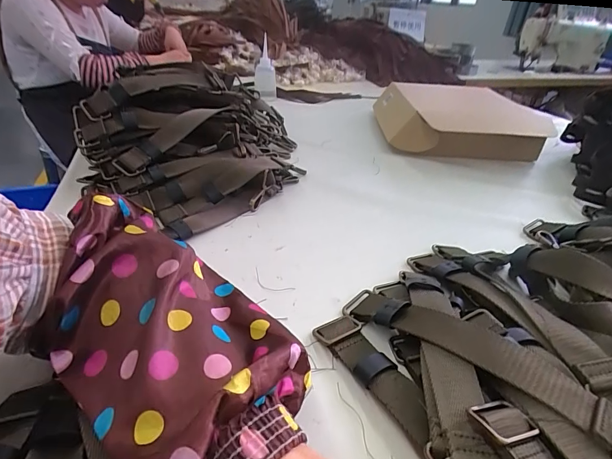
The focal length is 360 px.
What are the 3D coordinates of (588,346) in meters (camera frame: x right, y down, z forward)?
(0.230, 0.096, 0.294)

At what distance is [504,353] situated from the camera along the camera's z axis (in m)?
0.274

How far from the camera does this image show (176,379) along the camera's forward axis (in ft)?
0.701

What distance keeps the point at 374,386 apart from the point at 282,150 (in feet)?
1.748

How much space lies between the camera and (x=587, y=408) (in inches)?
9.58

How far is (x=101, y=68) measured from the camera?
3.645 feet

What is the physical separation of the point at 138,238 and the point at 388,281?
0.263 m

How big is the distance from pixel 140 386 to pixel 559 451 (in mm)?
259

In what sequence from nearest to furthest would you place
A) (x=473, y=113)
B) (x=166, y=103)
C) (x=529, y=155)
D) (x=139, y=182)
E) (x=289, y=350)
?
(x=289, y=350), (x=139, y=182), (x=166, y=103), (x=529, y=155), (x=473, y=113)

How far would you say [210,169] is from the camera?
1.711 ft

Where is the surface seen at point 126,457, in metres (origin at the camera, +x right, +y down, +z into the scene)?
(-0.096, 0.121, 0.192)

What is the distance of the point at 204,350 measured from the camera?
0.229 metres

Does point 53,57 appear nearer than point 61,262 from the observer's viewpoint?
No

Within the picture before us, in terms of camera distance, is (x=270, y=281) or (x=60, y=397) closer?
(x=60, y=397)

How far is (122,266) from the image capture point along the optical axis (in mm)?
262

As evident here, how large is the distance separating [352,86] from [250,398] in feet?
4.208

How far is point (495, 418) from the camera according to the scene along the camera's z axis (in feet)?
0.766

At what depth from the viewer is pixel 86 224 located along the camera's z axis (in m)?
0.267

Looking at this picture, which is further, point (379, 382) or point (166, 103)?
point (166, 103)

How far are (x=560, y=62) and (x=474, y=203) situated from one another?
1624 millimetres

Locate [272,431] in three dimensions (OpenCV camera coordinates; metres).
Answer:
(-0.018, 0.110, 0.196)

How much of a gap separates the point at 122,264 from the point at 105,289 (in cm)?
2.0

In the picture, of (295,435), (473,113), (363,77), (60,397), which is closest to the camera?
(295,435)
